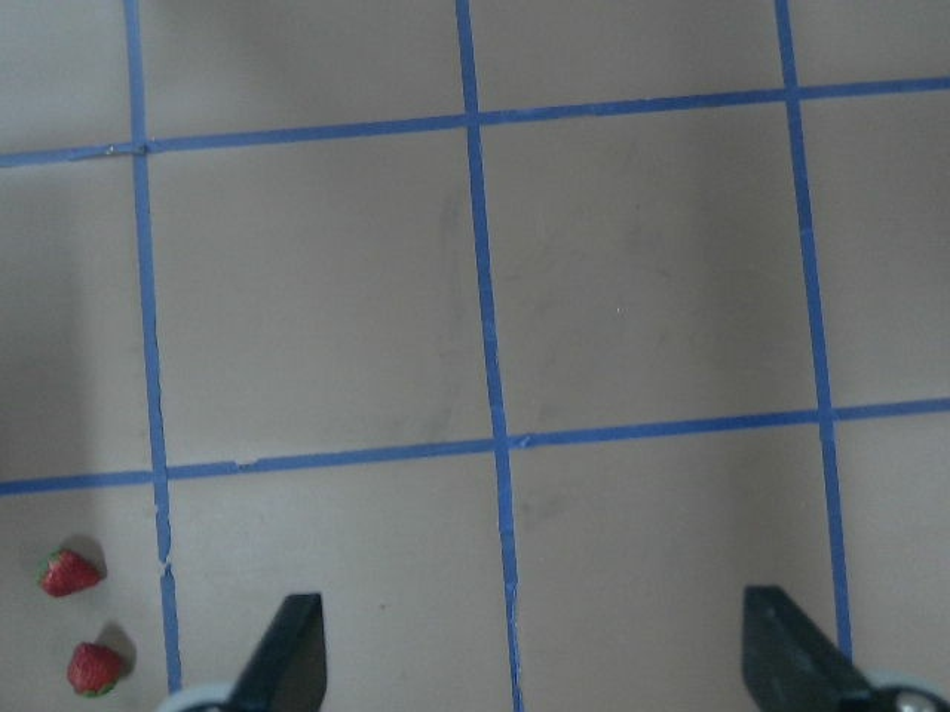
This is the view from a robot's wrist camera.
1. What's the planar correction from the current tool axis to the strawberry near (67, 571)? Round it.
You'd move 12 inches to the left and 5 inches down.
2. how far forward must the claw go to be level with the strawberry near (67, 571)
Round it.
12 inches forward.
